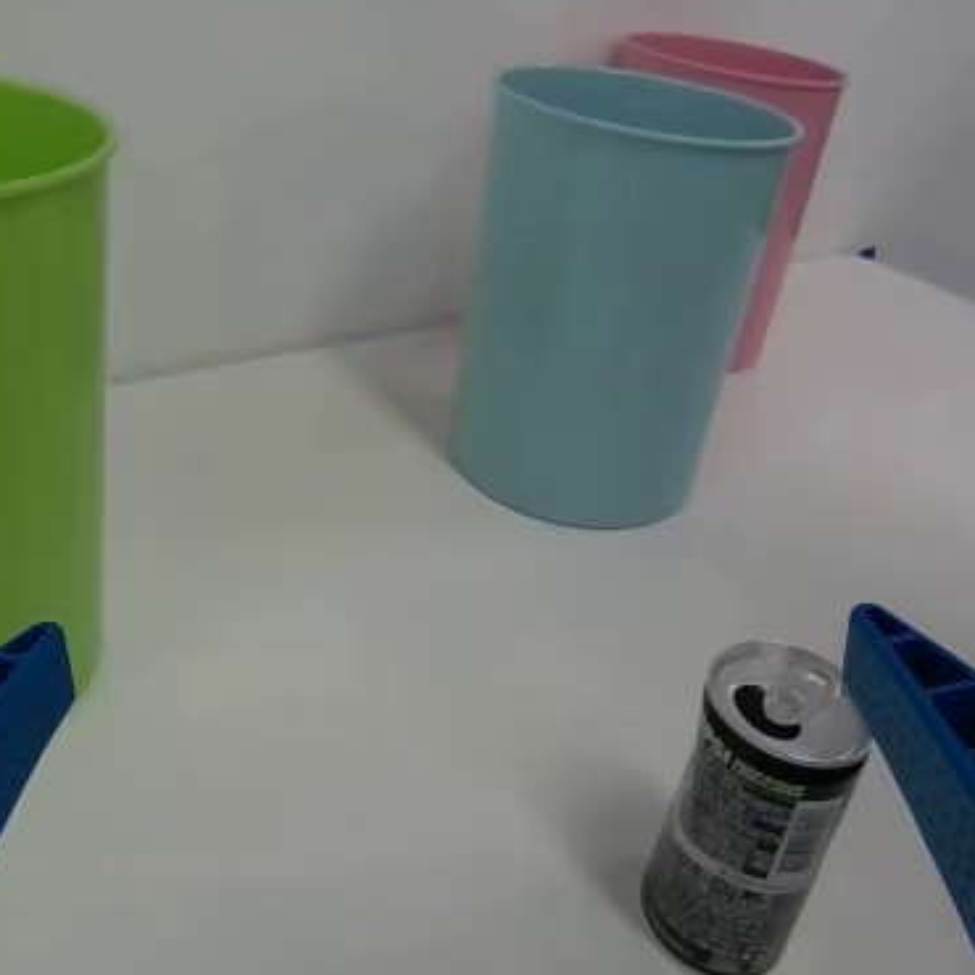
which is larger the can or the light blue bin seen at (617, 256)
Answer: Going by longest dimension, the larger of the can and the light blue bin seen at (617, 256) is the light blue bin.
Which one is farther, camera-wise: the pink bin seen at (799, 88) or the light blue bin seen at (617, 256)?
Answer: Of the pink bin seen at (799, 88) and the light blue bin seen at (617, 256), the one farther from the camera is the pink bin.
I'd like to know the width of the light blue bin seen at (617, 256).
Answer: The physical width of the light blue bin seen at (617, 256) comes out to 14.2 centimeters.
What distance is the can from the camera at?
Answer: In camera coordinates, the can has a depth of 30.3 centimeters.
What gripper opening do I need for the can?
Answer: The width of the can is 4.7 centimeters.
